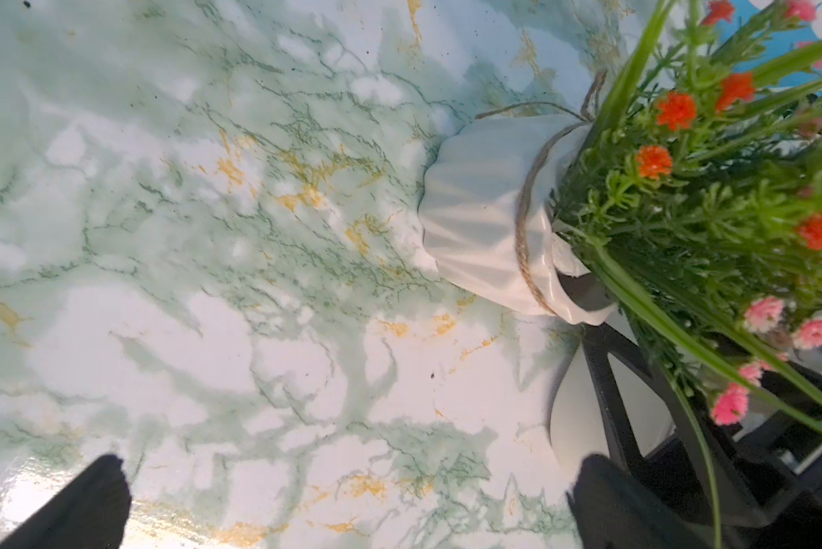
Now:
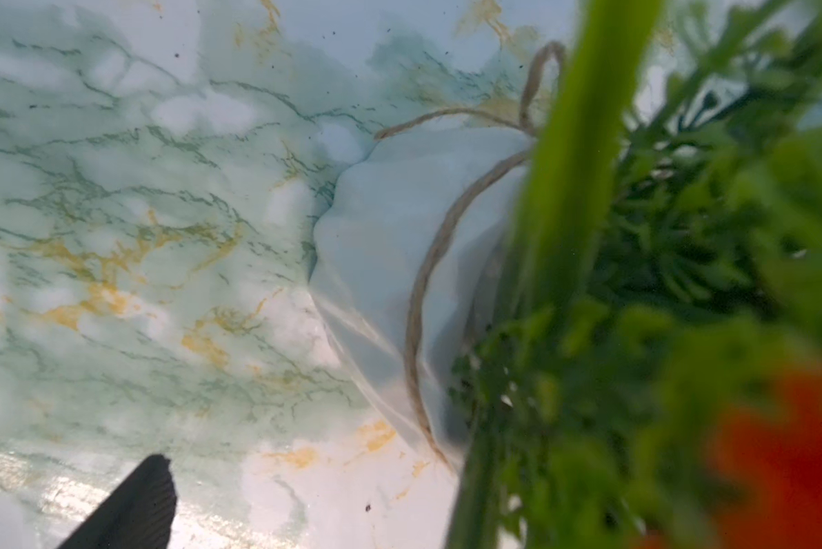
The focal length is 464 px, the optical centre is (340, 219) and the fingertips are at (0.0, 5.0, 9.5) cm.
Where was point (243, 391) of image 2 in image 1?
[373, 274]
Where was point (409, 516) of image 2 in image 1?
[455, 389]
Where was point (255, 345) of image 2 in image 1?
[383, 244]
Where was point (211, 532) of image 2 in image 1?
[343, 370]
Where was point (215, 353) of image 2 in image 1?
[361, 244]
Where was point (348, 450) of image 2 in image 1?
[426, 330]
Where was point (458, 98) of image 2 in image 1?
[509, 106]
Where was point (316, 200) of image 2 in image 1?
[427, 156]
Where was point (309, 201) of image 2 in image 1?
[423, 155]
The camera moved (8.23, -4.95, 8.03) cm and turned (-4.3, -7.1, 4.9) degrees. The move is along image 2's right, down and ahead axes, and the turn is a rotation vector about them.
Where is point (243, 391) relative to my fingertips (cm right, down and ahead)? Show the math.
In image 1: (373, 274)
Lens distortion: small
Without the rotation = (373, 274) rotated by (4.3, 7.1, -4.9) degrees = (434, 234)
Shift in x = 434 - 243 = 191 px
Pixels from centre = 434 - 340 = 94 px
Depth = (focal length × move right - pixels from centre × move ahead) / shift = (464 × 8.23 - 94 × 8.03) / 191 = (3818.72 - 754.82) / 191 = 3063.9 / 191 = 16.0 cm
Right of the camera ≈ -3.3 cm
Down from the camera ≈ 5.6 cm
Offset = (right, down, depth) - fingertips = (-3.3, 5.6, 16.0) - (0.0, 5.0, 9.5) = (-3.3, 0.6, 6.5) cm
Between the fingers? no
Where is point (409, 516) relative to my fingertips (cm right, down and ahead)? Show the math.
In image 1: (455, 389)
Lens distortion: small
Without the rotation = (455, 389) rotated by (4.3, 7.1, -4.9) degrees = (528, 344)
Shift in y = 344 - 516 = -172 px
Pixels from centre = 344 - 219 = 125 px
Depth = (focal length × move down - pixels from centre × move ahead) / shift = (464 × (-4.95) - 125 × 8.03) / (-172) = (-2296.8 - 1003.75) / (-172) = -3300.55 / (-172) = 19.2 cm
Right of the camera ≈ 2.9 cm
Down from the camera ≈ 11.5 cm
Offset = (right, down, depth) - fingertips = (2.9, 11.5, 19.2) - (0.0, 5.0, 9.5) = (2.9, 6.5, 9.7) cm
Between the fingers? no
